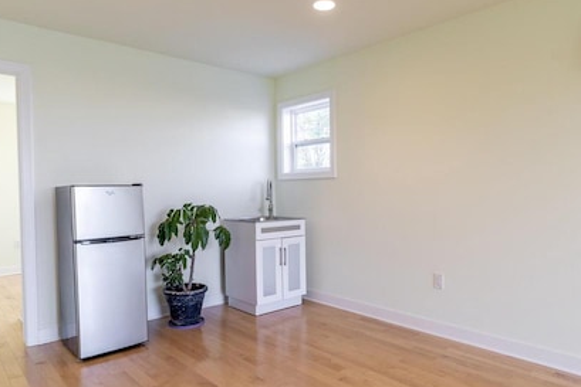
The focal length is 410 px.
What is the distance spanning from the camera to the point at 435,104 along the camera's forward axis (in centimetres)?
336

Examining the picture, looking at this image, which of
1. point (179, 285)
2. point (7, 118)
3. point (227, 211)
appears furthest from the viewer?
point (7, 118)

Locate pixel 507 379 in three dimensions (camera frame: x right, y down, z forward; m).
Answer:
(1.36, 1.17, 2.54)

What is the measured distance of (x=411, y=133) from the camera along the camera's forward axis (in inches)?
139

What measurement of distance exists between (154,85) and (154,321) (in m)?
2.22

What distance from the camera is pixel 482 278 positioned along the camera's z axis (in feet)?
10.1

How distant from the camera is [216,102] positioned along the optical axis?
444cm

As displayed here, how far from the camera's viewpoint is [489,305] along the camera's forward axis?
3029 mm

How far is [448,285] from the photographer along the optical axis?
3.27 m

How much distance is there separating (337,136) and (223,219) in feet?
4.85

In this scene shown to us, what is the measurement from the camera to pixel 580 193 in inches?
102

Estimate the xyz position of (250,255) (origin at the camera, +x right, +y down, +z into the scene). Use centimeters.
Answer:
(-38, 61, 399)

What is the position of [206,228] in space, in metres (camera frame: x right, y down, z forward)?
(-0.82, 0.35, 4.08)

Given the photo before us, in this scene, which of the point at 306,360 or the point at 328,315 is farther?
the point at 328,315

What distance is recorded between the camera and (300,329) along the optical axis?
3.55m

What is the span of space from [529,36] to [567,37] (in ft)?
0.78

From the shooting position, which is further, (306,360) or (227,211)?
(227,211)

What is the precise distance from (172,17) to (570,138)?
2.89 meters

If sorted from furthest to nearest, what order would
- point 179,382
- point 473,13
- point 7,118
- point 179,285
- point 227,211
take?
point 7,118 → point 227,211 → point 179,285 → point 473,13 → point 179,382

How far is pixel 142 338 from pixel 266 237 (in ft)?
4.58

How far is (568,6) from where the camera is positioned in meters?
2.63

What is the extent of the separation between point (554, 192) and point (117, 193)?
10.1 feet

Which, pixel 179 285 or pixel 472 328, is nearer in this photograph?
pixel 472 328
